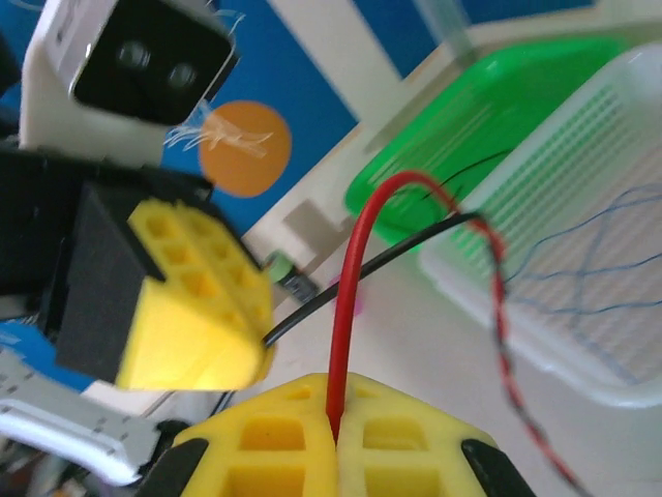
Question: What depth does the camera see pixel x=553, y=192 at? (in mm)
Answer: Maybe 469 mm.

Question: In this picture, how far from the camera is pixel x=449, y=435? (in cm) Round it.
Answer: It's 7 cm away.

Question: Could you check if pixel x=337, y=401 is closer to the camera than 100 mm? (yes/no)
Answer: yes

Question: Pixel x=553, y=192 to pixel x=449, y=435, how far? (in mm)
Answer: I get 480 mm.

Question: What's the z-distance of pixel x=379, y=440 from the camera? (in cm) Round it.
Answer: About 7 cm.

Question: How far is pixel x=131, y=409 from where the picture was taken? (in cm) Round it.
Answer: 81 cm or so.

